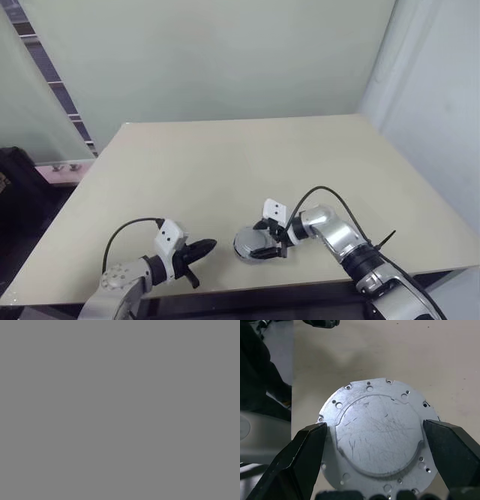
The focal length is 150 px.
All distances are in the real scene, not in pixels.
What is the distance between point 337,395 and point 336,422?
0.78 inches

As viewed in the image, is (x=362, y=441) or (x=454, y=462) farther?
(x=362, y=441)

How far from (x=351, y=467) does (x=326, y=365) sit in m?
0.142

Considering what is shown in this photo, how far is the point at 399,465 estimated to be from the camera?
0.087 meters

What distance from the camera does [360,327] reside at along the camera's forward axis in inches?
8.52

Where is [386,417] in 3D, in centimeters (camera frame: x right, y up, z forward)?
(1.8, -0.5, 9.8)

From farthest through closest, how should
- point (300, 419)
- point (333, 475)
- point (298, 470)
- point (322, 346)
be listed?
point (322, 346)
point (300, 419)
point (333, 475)
point (298, 470)

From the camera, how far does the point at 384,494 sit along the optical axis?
83 millimetres

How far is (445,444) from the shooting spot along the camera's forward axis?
75mm

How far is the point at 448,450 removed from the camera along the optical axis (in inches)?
2.86

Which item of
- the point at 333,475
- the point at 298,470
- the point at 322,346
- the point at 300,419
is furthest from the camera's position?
the point at 322,346

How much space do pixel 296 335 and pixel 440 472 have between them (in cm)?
25.1

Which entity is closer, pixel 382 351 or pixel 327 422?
pixel 327 422

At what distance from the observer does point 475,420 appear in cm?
13.9

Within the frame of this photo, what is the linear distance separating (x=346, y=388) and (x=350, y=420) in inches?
0.93

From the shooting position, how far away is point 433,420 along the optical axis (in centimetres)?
9.3

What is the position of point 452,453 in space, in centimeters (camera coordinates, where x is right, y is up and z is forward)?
(4.5, -2.1, 7.0)

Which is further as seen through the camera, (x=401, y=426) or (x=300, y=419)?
(x=300, y=419)

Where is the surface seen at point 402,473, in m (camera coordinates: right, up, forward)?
(0.026, -0.038, 0.087)

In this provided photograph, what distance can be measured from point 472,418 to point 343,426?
128 mm

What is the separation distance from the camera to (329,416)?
0.101 metres

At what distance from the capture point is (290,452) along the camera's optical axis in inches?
2.51
